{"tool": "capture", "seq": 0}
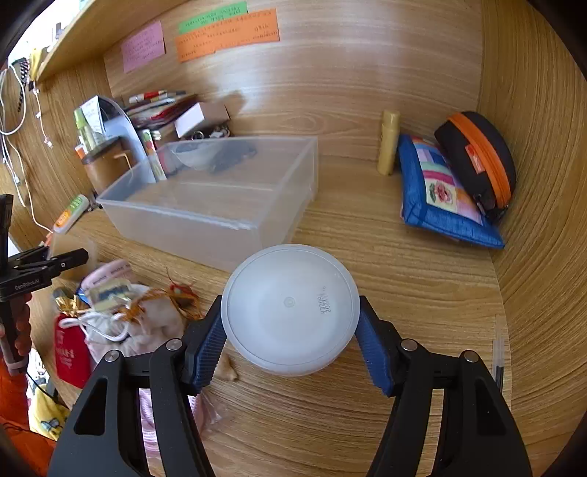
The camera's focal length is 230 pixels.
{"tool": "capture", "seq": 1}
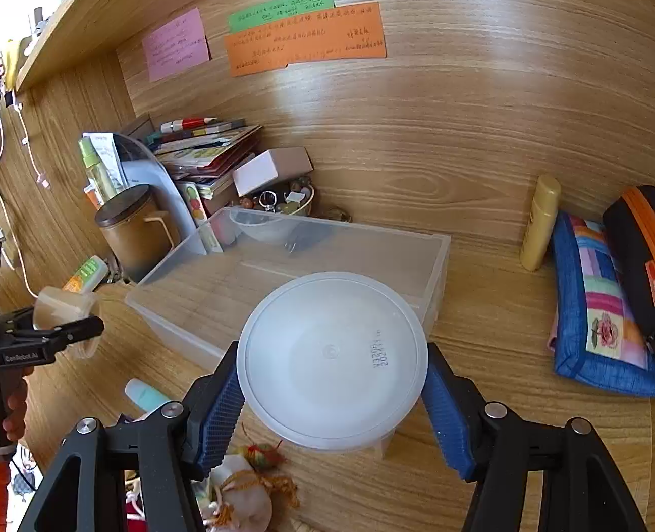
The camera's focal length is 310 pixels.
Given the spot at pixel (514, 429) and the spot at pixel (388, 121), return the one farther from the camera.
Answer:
the spot at pixel (388, 121)
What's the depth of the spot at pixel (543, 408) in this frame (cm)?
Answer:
roughly 18.4 centimetres
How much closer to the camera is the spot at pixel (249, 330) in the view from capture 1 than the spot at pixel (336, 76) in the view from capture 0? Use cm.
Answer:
16.8 centimetres
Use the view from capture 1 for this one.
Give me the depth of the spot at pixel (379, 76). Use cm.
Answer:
roughly 28.3 centimetres
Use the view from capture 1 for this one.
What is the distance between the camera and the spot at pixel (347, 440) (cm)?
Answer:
roughly 8.3 centimetres
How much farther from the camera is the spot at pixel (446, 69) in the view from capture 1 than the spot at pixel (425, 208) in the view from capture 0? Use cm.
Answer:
6.5 centimetres
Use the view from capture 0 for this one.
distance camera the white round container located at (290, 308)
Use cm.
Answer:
roughly 9.8 centimetres
